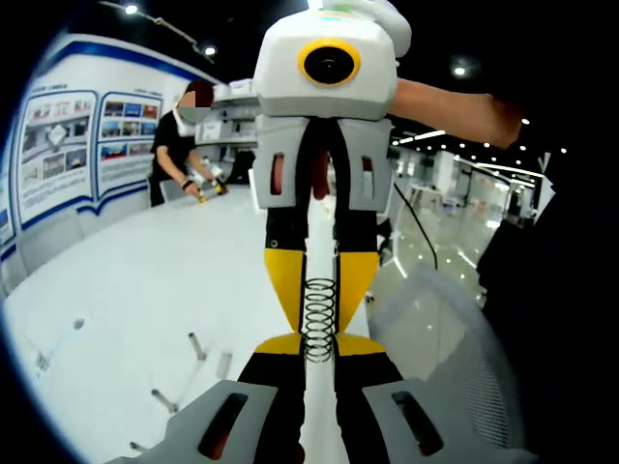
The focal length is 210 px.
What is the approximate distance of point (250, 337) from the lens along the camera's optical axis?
0.32m

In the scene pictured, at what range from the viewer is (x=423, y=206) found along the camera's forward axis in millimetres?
5112

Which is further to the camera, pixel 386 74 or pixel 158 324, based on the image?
pixel 158 324

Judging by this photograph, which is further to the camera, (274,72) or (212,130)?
(212,130)

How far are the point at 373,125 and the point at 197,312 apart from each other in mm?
420

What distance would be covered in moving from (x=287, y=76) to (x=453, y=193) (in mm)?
6526

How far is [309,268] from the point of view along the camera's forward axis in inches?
22.17

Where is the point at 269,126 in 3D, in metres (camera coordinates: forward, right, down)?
(0.107, -0.026, -0.065)

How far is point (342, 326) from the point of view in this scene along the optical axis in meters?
0.10

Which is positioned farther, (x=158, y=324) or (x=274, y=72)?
(x=158, y=324)

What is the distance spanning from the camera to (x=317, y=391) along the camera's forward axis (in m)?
0.23

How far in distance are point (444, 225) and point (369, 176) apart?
5.16 m

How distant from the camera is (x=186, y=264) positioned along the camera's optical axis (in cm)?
49.9

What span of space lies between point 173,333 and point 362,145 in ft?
1.32

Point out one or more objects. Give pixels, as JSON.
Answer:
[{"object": "spring", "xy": [318, 319]}]

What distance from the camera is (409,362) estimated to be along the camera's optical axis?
262 millimetres

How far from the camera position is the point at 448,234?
3.90 meters

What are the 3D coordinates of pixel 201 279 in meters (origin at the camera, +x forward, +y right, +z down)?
(0.446, -0.275, 0.106)
